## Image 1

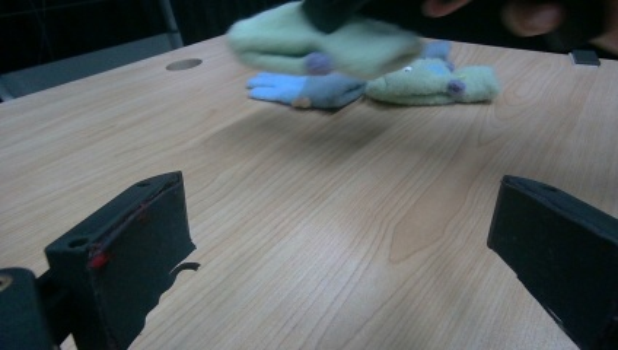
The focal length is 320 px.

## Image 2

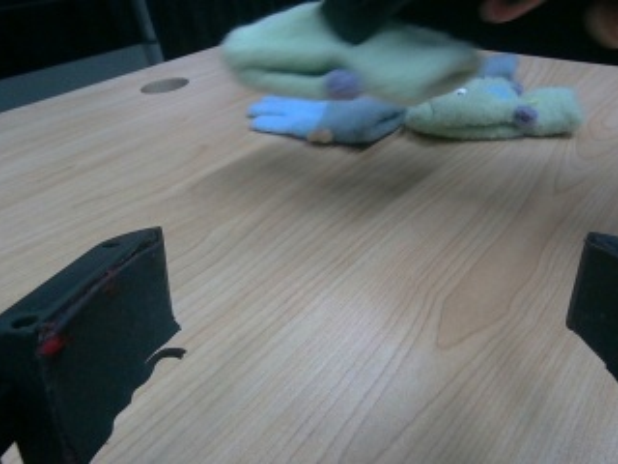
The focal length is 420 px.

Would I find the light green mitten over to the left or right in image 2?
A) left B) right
B)
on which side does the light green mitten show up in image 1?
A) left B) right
B)
